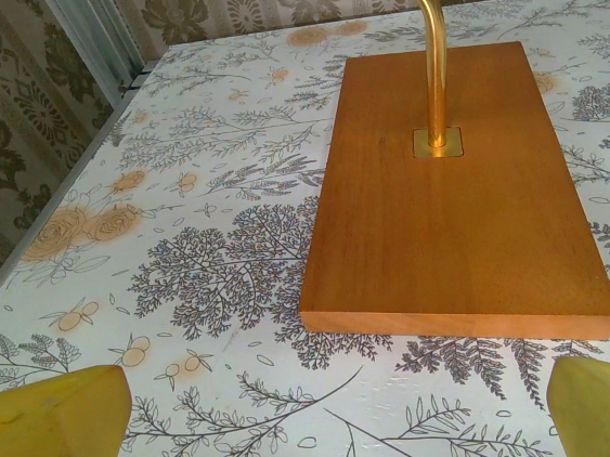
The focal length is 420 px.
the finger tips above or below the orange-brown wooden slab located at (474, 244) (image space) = Below
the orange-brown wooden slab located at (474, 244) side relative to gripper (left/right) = Right
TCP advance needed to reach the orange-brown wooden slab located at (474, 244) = 9cm
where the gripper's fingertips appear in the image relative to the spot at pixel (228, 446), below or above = Above
